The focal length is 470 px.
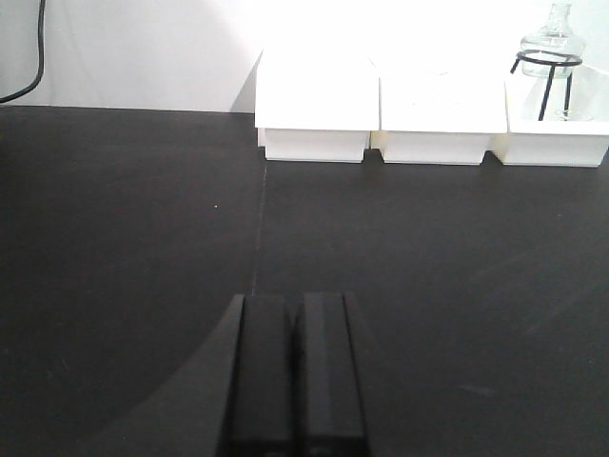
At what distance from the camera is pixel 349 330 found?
0.096 m

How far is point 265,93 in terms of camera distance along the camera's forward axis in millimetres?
584

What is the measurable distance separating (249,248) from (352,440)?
0.367 metres

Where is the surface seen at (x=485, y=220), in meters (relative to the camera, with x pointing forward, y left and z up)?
(0.494, -0.201, -0.013)

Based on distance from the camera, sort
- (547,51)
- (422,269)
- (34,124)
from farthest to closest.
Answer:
(34,124) → (547,51) → (422,269)

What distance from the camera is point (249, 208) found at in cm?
50.2

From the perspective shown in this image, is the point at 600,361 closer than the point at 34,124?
Yes

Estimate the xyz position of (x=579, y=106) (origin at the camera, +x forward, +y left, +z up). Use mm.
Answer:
(686, -414, 148)

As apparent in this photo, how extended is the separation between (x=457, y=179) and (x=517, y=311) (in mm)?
245

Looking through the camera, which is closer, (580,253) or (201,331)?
(201,331)

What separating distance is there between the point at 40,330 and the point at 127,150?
0.340 metres

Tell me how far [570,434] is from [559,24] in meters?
0.527

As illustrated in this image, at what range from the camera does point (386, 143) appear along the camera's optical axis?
60.7cm

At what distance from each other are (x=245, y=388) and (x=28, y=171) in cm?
57.5

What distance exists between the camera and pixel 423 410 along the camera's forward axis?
0.934 feet

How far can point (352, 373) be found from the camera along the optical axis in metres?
0.083

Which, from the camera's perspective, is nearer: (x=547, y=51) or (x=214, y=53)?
(x=547, y=51)

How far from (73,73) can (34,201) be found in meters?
0.346

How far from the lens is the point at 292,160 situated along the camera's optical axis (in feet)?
2.026

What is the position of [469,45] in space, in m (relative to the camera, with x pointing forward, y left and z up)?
(0.750, -0.279, 0.259)

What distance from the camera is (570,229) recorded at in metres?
0.481

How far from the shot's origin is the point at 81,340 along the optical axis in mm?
327

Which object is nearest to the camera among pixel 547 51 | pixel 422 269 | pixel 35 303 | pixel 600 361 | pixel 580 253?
pixel 600 361
